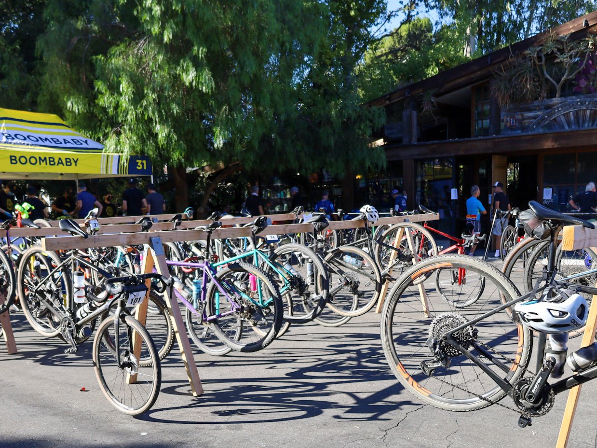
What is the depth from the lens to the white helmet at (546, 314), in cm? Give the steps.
Opposite edges: (519, 315), (588, 304)
Physical size parallel to the image plane ≈ 28.9 cm
Apparent size = √((588 - 519)² + (315 - 304)²) = 70 px
Focal length ≈ 580 px
Depth = focal length · physical size / apparent size = 580 · 28.9 / 70 = 239.5 cm
